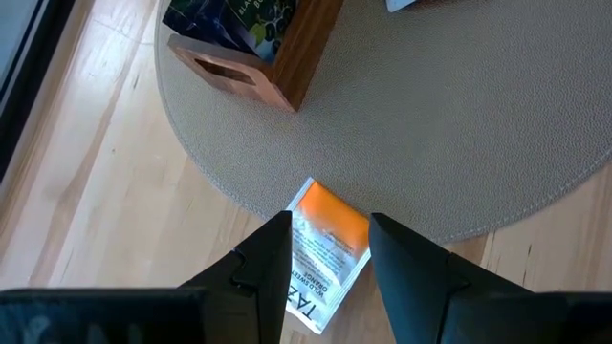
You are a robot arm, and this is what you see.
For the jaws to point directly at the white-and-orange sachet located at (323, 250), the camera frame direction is down.
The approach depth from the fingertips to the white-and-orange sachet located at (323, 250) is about 79 mm.
